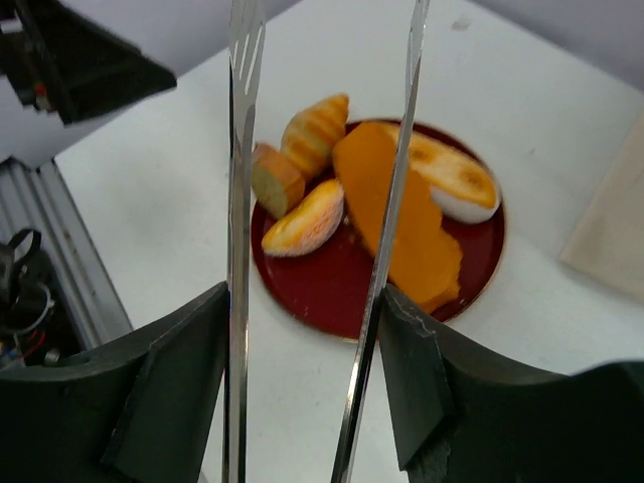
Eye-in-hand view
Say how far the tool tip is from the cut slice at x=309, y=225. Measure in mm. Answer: 293 mm
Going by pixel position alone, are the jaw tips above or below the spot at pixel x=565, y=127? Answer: Below
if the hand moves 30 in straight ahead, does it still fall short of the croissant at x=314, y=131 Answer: No
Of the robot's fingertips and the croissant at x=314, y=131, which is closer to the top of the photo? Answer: The croissant at x=314, y=131
